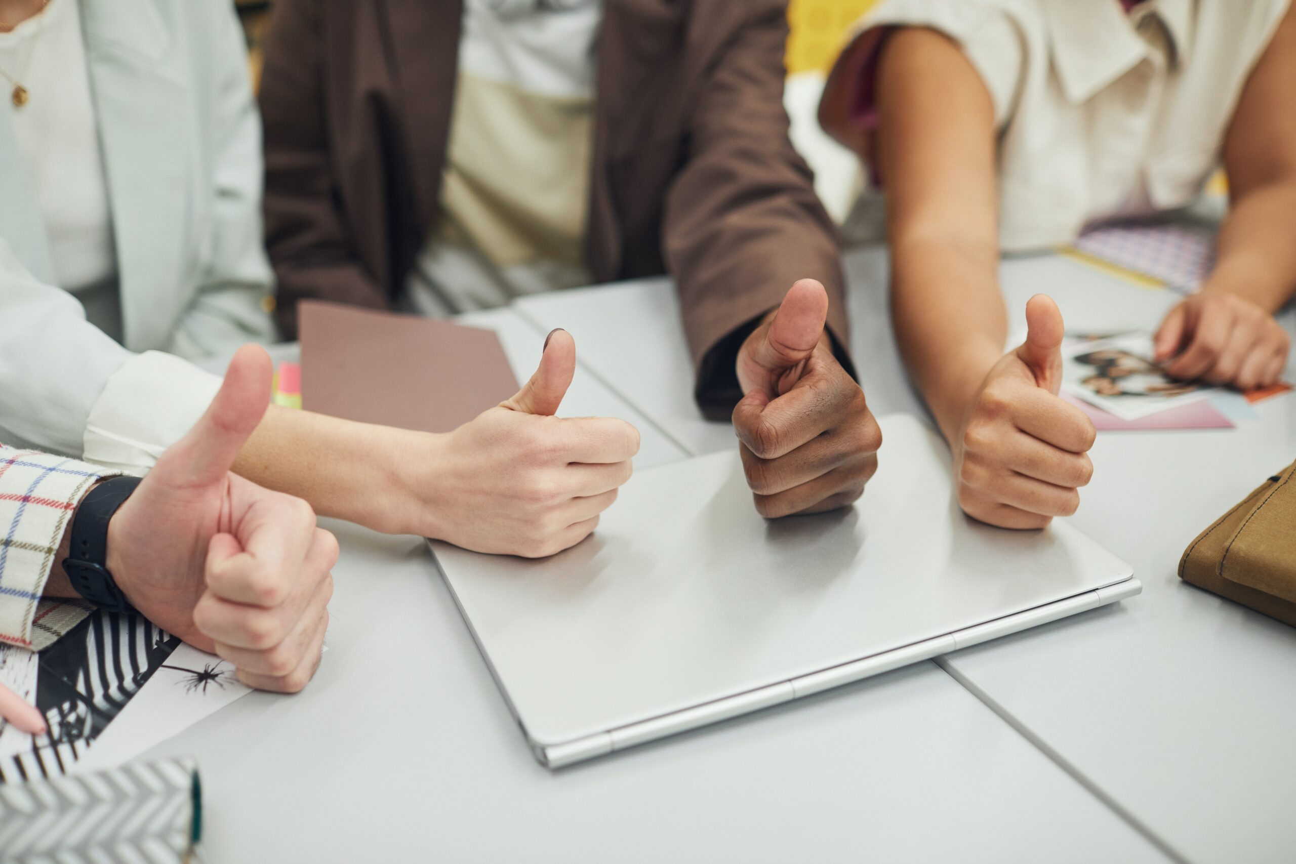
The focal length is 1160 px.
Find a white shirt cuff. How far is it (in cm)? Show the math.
Pixel: (147, 411)
Endpoints: (86, 460), (196, 367)
Size in pixels = √((196 - 86)² + (460 - 367)²) = 144 px
Actual size ≈ 7.2 cm
Depth = focal length · actual size / size in pixels = 1160 · 7.2 / 144 = 58.0 cm
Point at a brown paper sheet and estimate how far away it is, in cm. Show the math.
Pixel: (399, 368)
Endpoints: (304, 353), (516, 386)
Size in pixels = √((516 - 304)² + (386 - 353)²) = 215 px
Actual size ≈ 13.1 cm
Depth = focal length · actual size / size in pixels = 1160 · 13.1 / 215 = 70.7 cm
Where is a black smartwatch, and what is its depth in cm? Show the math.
Pixel: (96, 544)
Endpoints: (92, 603), (104, 481)
Size in pixels = √((104 - 92)² + (603 - 481)²) = 123 px
Actual size ≈ 5.4 cm
Depth = focal length · actual size / size in pixels = 1160 · 5.4 / 123 = 50.9 cm
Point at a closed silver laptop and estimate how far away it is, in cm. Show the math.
Pixel: (758, 596)
Endpoints: (478, 643), (1126, 565)
Size in pixels = √((1126 - 478)² + (643 - 565)²) = 653 px
Actual size ≈ 29.7 cm
Depth = focal length · actual size / size in pixels = 1160 · 29.7 / 653 = 52.8 cm
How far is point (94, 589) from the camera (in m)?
0.515
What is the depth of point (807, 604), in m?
0.522
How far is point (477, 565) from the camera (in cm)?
55.1
